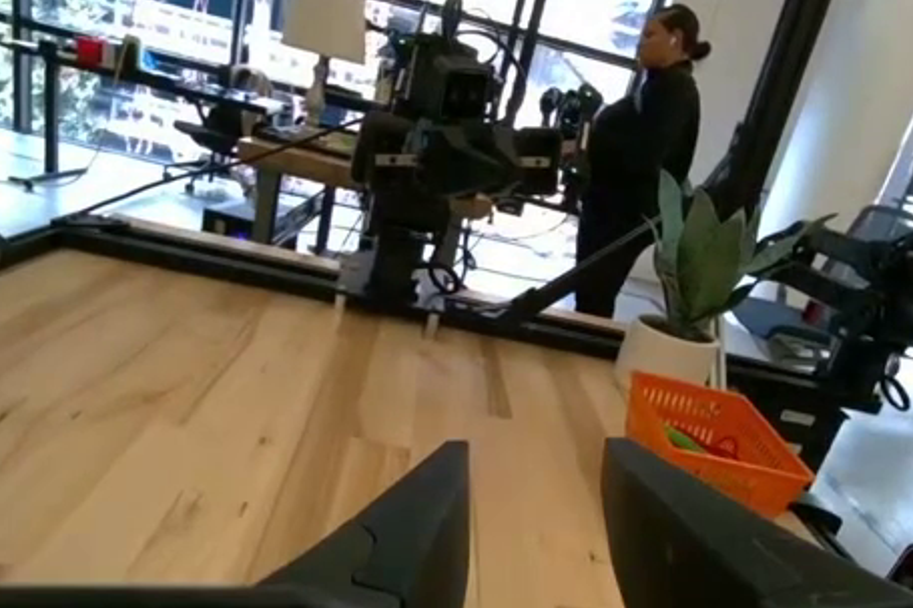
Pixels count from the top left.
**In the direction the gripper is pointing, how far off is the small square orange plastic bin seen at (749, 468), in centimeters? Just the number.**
30.7

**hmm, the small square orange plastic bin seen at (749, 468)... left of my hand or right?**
right

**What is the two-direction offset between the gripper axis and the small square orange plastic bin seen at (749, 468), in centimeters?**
17.6 to the right; 17.5 down

